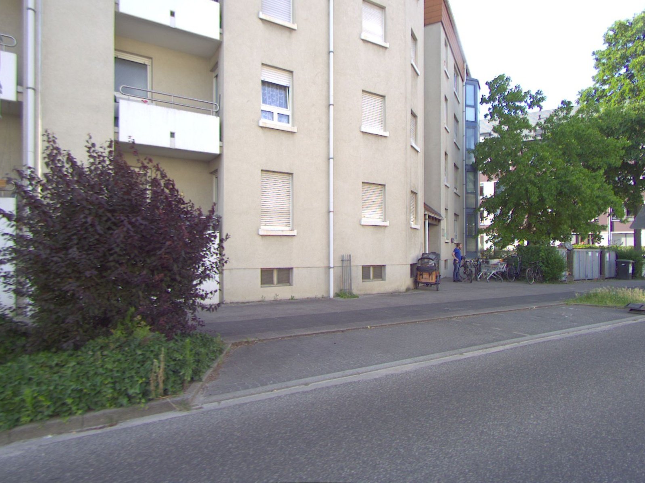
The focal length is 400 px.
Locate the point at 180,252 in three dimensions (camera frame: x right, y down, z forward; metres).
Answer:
(-1.76, 0.13, 4.88)

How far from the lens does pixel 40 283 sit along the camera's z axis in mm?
4240

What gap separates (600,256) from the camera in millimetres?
22201

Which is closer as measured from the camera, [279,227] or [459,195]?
[279,227]

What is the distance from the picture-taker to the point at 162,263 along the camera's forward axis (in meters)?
4.56

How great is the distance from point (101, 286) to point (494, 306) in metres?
8.77

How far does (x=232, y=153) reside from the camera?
10058 mm

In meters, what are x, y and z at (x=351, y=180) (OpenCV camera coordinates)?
(0.88, -1.79, 12.18)

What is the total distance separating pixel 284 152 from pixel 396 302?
488 centimetres

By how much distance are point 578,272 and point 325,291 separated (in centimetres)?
1603

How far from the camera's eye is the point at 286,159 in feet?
35.8

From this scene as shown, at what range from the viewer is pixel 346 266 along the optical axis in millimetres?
11902

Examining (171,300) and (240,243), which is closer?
(171,300)

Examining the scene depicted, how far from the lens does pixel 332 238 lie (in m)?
11.7

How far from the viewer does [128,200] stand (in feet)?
15.7

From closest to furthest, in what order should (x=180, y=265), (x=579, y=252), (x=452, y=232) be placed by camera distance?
(x=180, y=265) → (x=579, y=252) → (x=452, y=232)

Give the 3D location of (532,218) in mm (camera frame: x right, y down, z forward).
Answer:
(11435, -1184, 21917)

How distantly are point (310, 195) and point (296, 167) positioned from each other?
0.86 m

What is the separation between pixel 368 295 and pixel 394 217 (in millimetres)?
3083

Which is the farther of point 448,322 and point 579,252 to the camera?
point 579,252

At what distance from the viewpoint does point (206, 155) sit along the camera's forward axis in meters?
10.5

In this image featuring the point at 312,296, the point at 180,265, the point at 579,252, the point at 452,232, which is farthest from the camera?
the point at 452,232

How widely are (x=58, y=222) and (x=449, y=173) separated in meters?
20.7
